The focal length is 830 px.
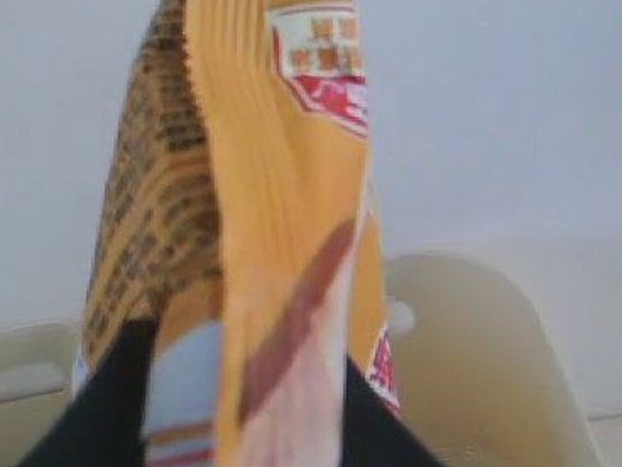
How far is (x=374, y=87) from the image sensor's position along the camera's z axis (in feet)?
1.058

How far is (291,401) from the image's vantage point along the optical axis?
76 mm

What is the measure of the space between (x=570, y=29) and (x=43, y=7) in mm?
192

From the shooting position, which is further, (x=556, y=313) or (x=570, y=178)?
(x=556, y=313)

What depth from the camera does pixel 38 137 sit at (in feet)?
1.121

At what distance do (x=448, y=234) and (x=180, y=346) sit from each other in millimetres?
309

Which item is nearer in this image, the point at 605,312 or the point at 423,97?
the point at 423,97

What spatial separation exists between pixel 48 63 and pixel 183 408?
265mm

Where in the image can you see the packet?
(267, 124)

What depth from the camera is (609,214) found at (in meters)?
0.370

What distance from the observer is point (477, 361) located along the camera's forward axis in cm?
40.5

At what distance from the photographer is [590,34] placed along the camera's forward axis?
0.306m

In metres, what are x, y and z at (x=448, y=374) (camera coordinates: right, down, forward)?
(0.066, 0.068, 0.422)

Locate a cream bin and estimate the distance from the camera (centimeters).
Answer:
(502,379), 39.2 centimeters

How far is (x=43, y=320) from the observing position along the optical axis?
1.415 feet

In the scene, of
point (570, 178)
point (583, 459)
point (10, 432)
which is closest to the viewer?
point (583, 459)

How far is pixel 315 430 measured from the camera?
3.03 inches

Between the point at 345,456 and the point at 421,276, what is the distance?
0.314 meters

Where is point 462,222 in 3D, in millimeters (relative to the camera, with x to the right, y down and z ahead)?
(66, -5, 376)
